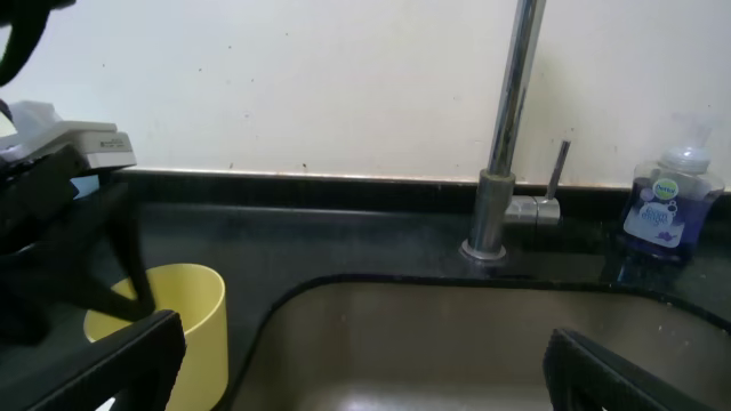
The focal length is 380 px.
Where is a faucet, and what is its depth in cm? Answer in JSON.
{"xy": [500, 207], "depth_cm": 39.4}
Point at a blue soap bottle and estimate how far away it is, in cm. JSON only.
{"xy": [676, 190], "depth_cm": 41.5}
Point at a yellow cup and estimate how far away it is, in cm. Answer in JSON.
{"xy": [186, 284], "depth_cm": 26.8}
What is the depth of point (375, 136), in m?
0.482
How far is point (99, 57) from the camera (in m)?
0.447
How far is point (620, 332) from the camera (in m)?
0.405
